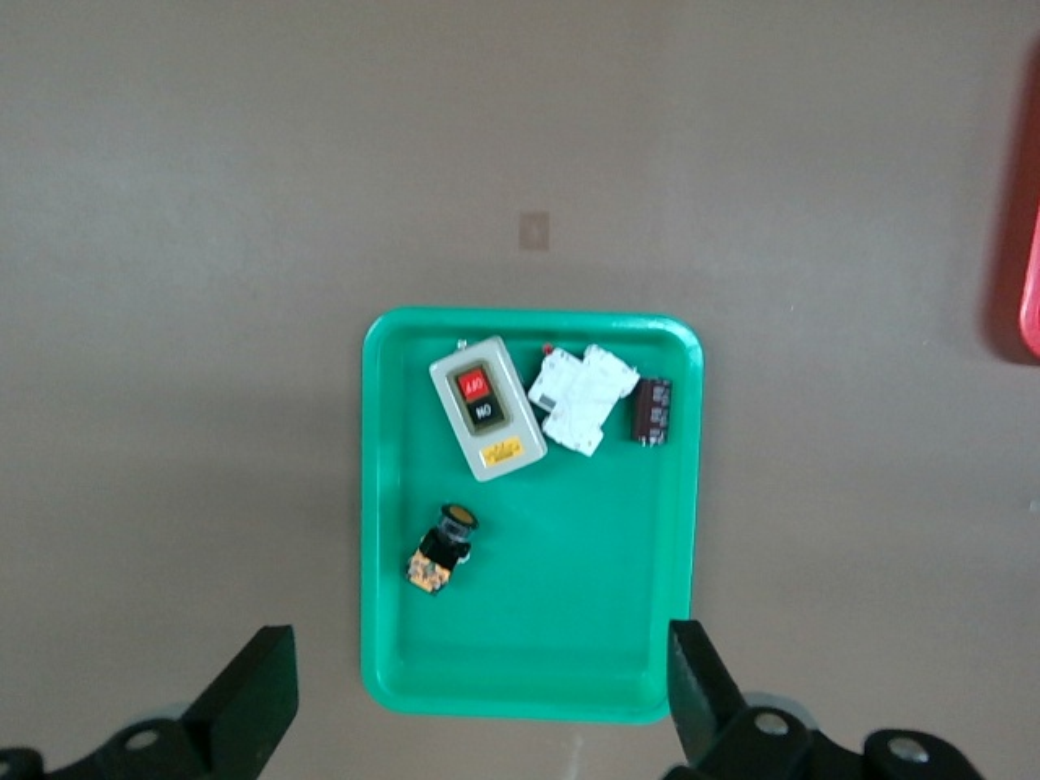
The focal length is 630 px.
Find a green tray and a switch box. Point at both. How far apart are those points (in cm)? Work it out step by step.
Green tray: at (538, 650), depth ~ 53.4 cm
Switch box: at (488, 410), depth ~ 46.2 cm
Offset in the image plane ~ 21.0 cm
Depth offset = 53.4 - 46.2 = 7.2 cm
Straight-line distance = sqrt(offset in the image plane**2 + depth offset**2) = sqrt(21.0**2 + 7.2**2) = 22.2 cm
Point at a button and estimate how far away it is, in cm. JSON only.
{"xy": [441, 550], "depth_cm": 50.0}
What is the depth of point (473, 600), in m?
0.531
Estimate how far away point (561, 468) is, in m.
0.517
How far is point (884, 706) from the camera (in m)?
0.532
